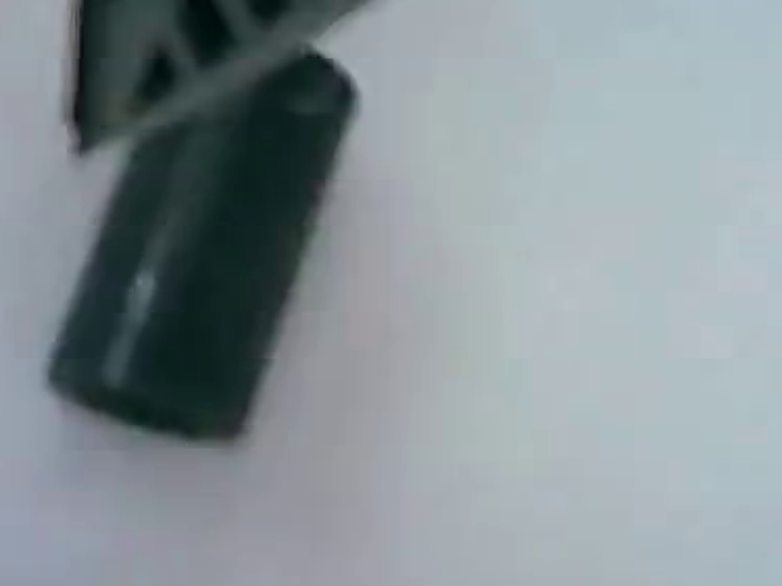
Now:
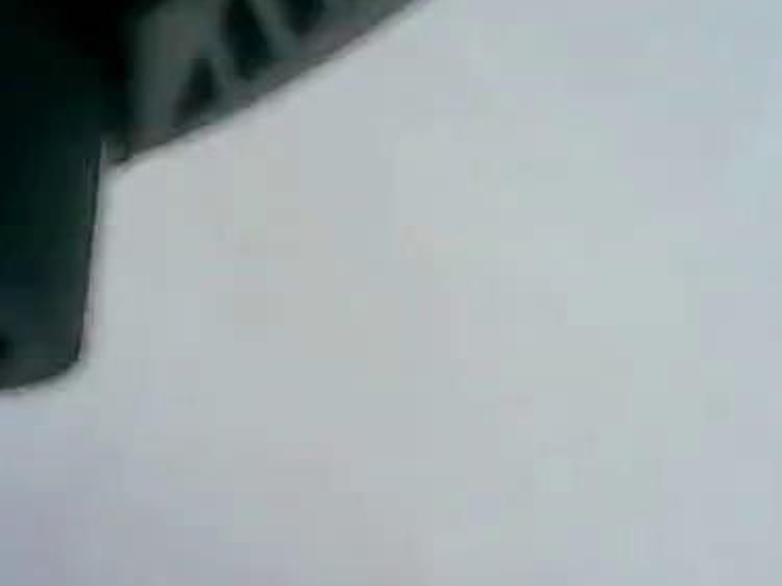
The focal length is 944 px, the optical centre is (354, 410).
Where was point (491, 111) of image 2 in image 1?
[416, 302]
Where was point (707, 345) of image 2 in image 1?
[643, 455]
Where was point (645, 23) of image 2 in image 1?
[521, 214]
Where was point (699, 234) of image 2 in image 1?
[610, 366]
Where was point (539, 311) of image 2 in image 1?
[492, 453]
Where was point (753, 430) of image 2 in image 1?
[706, 523]
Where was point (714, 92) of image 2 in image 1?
[590, 253]
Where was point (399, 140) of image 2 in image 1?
[349, 338]
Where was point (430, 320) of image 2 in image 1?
[404, 476]
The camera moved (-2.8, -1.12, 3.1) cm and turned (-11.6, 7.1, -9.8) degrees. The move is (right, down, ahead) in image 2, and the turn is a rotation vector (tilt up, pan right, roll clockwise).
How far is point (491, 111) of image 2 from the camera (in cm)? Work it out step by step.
In image 1: (416, 302)
Lens distortion: small
Without the rotation = (416, 302) rotated by (11.6, -7.1, 9.8) degrees = (334, 105)
Disparity in x = 334 - 491 = -157 px
Pixels from centre = 334 - 354 = -20 px
Depth = (focal length · move right - pixels from centre · move ahead) / disparity = (944 · (-2.8) - (-20) · 3.1) / (-157) = (-2643.2 - (-62)) / (-157) = -2581.2 / (-157) = 16.4 cm
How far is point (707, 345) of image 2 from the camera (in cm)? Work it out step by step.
In image 1: (643, 455)
Lens distortion: small
Without the rotation = (643, 455) rotated by (11.6, -7.1, 9.8) degrees = (525, 303)
Disparity in x = 525 - 707 = -182 px
Pixels from centre = 525 - 354 = 171 px
Depth = (focal length · move right - pixels from centre · move ahead) / disparity = (944 · (-2.8) - 171 · 3.1) / (-182) = (-2643.2 - 530.1) / (-182) = -3173.3 / (-182) = 17.4 cm
